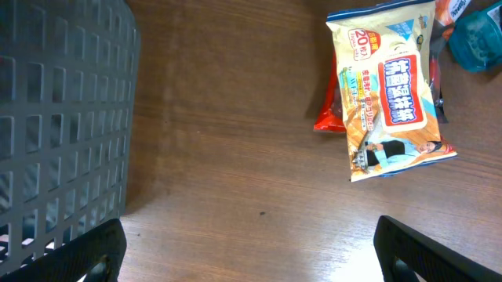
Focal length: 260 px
In the gripper's own frame, what's the up/down move from the current aim to the blue bottle? (in m) Format: JSON Count up as positive. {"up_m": 0.050}
How far does the TCP still need to travel forward to reach the level of the blue bottle? (in m) Format: JSON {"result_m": 0.296}
Compute the distance along the gripper's forward axis from the finger tips to the snack bag @ (396, 143). (in m) Format: JSON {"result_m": 0.205}
Give me the side offset to the blue bottle, measured from the fingertips. (in m) Format: JSON Use signs: + is right. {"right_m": 0.301}
